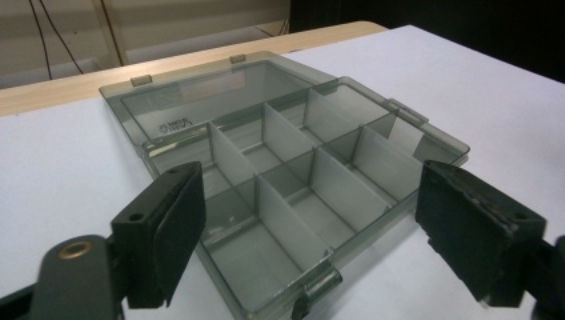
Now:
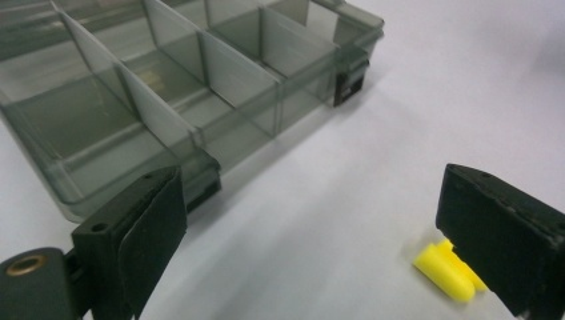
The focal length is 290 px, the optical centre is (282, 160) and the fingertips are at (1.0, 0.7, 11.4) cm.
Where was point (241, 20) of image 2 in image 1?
[346, 136]
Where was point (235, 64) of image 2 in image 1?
[344, 179]
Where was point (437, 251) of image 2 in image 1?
out of view
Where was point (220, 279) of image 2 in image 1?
out of view
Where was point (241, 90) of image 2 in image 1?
[345, 199]
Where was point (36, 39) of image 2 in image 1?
[186, 139]
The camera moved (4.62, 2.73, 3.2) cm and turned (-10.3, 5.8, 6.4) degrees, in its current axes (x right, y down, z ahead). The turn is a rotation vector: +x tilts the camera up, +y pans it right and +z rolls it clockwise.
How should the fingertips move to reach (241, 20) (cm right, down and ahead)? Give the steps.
In image 1: (346, 136)
Lens distortion: small
Without the rotation = (346, 136) rotated by (10.3, -5.8, -6.4) degrees = (311, 77)
Parallax in x = 311 - 241 = 70 px
Pixels from centre = 311 - 282 = 29 px
Depth = (focal length * move right - pixels from centre * move ahead) / parallax = (290 * 4.62 - 29 * 3.2) / 70 = (1339.8 - 92.8) / 70 = 1247 / 70 = 17.8 cm
Right of the camera = (x - centre x) * depth / focal length = (241 - 282) * 17.8 / 290 = -2.5 cm
Down from the camera = (y - centre y) * depth / focal length = (20 - 160) * 17.8 / 290 = -8.6 cm
From the fingertips = (right, down, depth) - fingertips = (-2.5, -8.6, 17.8) - (1.0, 0.7, 11.4) = (-3.5, -9.3, 6.4) cm
Would closing now pinch that exact spot? no
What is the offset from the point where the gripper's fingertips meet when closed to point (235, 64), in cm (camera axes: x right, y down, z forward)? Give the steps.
In image 1: (344, 179)
Lens distortion: small
Without the rotation = (344, 179) rotated by (10.3, -5.8, -6.4) degrees = (313, 122)
Parallax in x = 313 - 235 = 78 px
Pixels from centre = 313 - 282 = 31 px
Depth = (focal length * move right - pixels from centre * move ahead) / parallax = (290 * 4.62 - 31 * 3.2) / 78 = (1339.8 - 99.2) / 78 = 1240.6 / 78 = 15.9 cm
Right of the camera = (x - centre x) * depth / focal length = (235 - 282) * 15.9 / 290 = -2.6 cm
Down from the camera = (y - centre y) * depth / focal length = (64 - 160) * 15.9 / 290 = -5.3 cm
From the fingertips = (right, down, depth) - fingertips = (-2.6, -5.3, 15.9) - (1.0, 0.7, 11.4) = (-3.6, -6.0, 4.5) cm
Would closing now pinch that exact spot? no
